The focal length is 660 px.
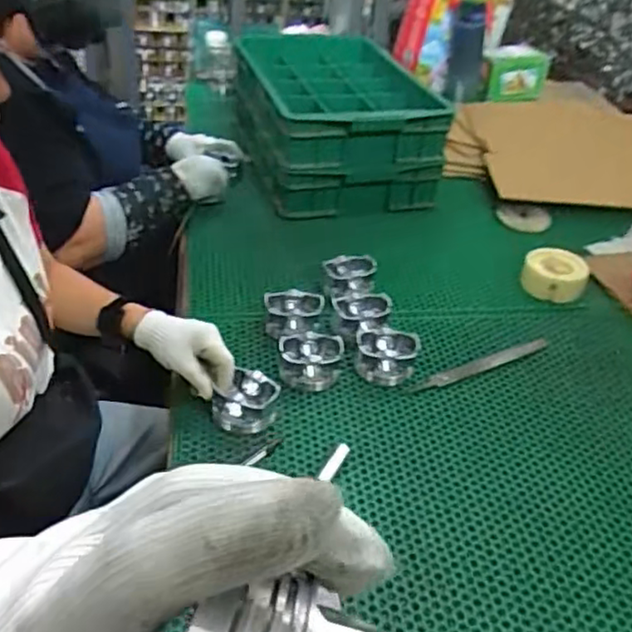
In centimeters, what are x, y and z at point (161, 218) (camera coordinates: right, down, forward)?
(-25.8, -16.4, 109.3)

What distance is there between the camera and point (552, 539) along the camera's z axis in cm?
72.5

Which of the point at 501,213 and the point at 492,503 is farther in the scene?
the point at 501,213

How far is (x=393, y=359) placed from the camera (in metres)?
0.874

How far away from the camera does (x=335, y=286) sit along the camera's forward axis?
1.023 m

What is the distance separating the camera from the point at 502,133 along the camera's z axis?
1.506 metres

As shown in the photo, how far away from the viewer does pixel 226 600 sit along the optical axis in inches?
5.22

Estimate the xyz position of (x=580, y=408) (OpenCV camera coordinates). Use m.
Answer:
(0.342, 0.119, 0.869)

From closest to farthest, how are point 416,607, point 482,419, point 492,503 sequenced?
1. point 416,607
2. point 492,503
3. point 482,419

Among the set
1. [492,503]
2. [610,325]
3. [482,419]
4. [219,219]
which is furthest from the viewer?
[219,219]

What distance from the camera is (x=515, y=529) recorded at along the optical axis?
2.405 ft

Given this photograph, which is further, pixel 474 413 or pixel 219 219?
pixel 219 219

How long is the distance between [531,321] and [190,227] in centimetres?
59.2

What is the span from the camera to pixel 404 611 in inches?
25.18

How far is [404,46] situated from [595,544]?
1211mm

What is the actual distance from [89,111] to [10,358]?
2.037ft

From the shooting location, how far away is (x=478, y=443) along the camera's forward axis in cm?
82.6

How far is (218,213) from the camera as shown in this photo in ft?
3.898

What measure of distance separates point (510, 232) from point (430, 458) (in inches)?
22.91

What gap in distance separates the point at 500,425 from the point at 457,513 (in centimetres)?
14.8

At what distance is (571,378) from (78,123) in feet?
2.774

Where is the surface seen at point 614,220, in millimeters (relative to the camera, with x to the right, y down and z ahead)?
(528, -169, 1187)
